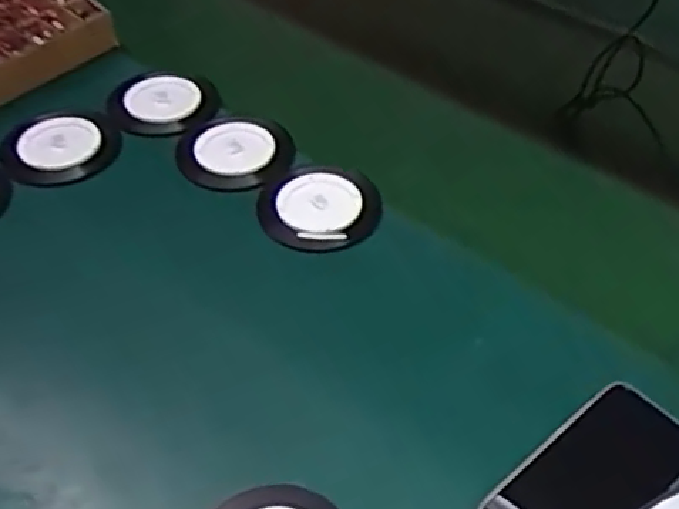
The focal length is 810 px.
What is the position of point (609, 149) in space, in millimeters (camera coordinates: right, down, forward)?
(270, -105, 792)

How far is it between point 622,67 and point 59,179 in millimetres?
513

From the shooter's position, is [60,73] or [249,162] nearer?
[249,162]

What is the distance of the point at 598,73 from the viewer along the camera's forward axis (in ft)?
2.403

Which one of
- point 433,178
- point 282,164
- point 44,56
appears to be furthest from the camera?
point 44,56

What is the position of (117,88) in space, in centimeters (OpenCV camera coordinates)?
(-21.0, -15.7, 77.7)

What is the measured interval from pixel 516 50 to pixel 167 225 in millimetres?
617

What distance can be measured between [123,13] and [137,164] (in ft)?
1.626

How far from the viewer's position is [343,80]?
0.981 metres

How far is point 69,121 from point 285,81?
29.3cm

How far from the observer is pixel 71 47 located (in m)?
0.797

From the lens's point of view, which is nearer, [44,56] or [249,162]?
[249,162]

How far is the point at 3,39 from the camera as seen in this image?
789 millimetres

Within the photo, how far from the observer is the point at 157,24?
1159 mm

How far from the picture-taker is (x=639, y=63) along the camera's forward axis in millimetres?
703

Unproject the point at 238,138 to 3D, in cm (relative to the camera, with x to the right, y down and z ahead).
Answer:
(-9.1, -10.4, 73.1)

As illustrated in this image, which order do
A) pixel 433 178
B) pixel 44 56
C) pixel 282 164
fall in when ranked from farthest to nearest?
pixel 44 56 > pixel 282 164 > pixel 433 178

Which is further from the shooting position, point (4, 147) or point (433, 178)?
point (4, 147)

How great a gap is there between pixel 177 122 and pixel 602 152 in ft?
1.366

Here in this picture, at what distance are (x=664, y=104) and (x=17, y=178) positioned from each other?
22.53 inches

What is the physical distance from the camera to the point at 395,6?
1.263 m

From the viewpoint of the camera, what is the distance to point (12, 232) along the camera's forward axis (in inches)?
26.84

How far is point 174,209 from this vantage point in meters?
0.699
